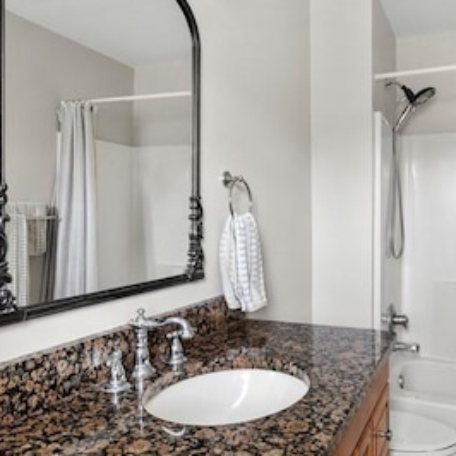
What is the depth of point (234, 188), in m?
1.66
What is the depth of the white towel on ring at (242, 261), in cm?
156.8
